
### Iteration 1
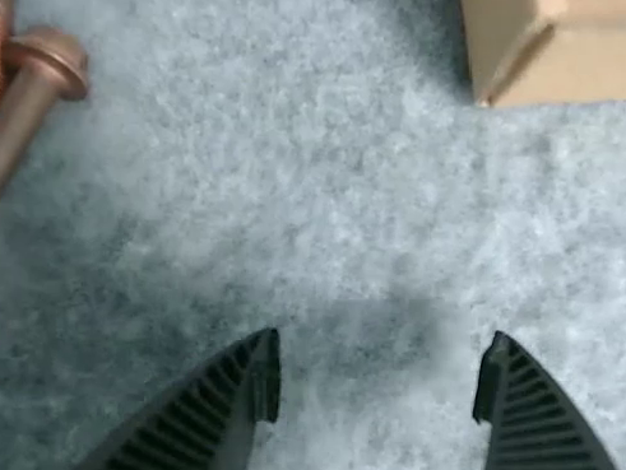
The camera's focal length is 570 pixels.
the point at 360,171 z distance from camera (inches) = 5.4
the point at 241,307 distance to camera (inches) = 5.2
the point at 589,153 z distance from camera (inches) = 5.4

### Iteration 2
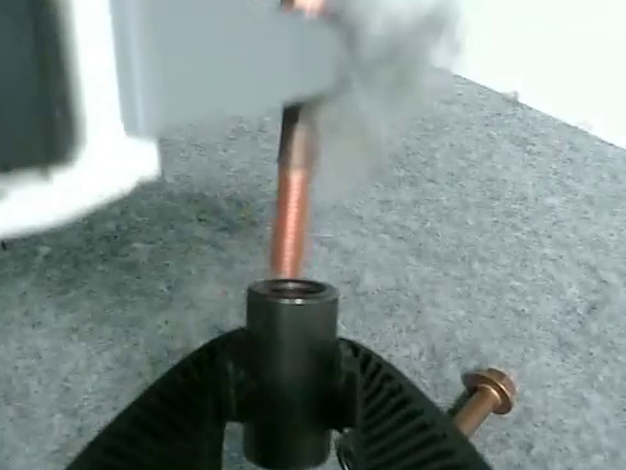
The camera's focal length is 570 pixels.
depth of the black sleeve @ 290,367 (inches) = 4.4
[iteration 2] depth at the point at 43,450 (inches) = 7.8
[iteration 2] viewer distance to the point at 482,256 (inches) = 11.9

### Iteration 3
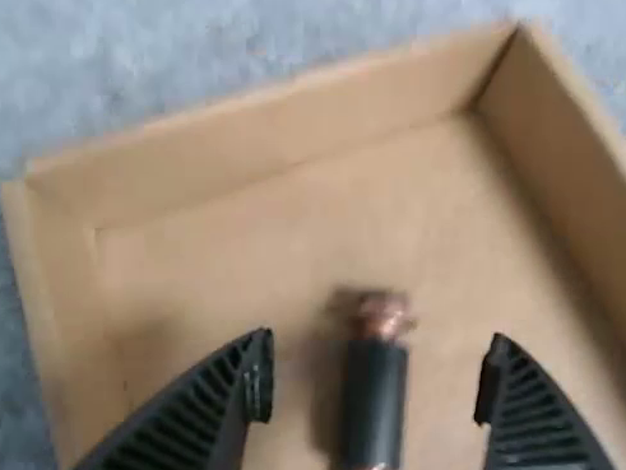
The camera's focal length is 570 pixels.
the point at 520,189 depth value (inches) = 7.2
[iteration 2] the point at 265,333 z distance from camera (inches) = 4.4

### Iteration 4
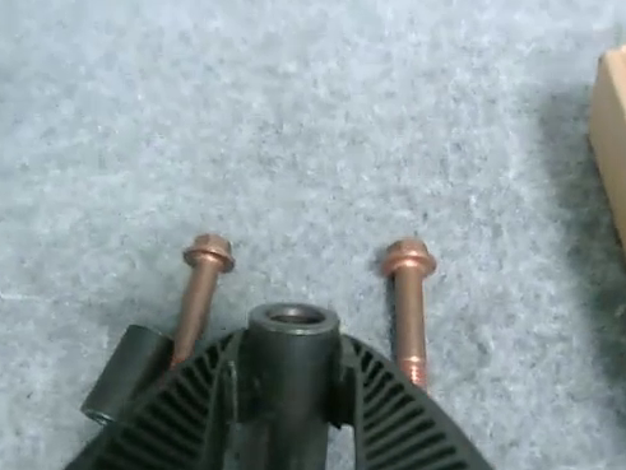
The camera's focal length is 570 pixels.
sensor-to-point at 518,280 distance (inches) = 7.9
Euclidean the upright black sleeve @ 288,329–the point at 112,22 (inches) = 11.7

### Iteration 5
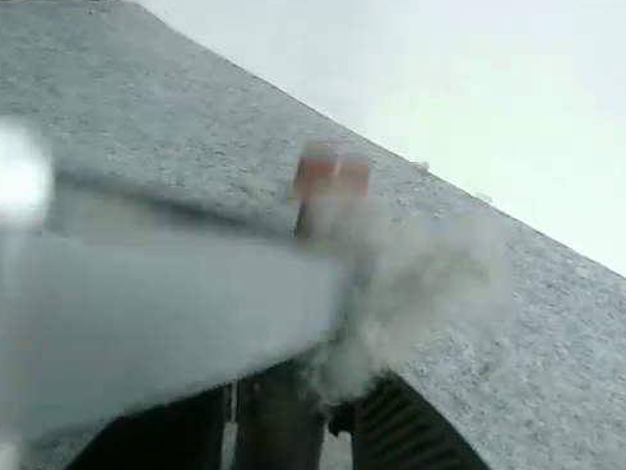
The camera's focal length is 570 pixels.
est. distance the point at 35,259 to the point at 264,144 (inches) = 16.2
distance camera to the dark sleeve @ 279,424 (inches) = 4.6
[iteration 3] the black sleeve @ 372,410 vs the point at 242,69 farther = point at 242,69
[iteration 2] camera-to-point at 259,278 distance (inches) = 10.7
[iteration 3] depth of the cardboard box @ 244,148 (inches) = 6.5
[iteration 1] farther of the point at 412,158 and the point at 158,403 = point at 412,158
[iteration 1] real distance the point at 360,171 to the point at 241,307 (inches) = 1.7
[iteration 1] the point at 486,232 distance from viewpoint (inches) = 5.3
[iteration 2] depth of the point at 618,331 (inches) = 10.7
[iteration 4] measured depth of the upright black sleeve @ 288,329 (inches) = 4.7
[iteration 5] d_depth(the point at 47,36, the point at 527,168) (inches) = 4.4
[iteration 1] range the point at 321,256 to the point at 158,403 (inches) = 2.0
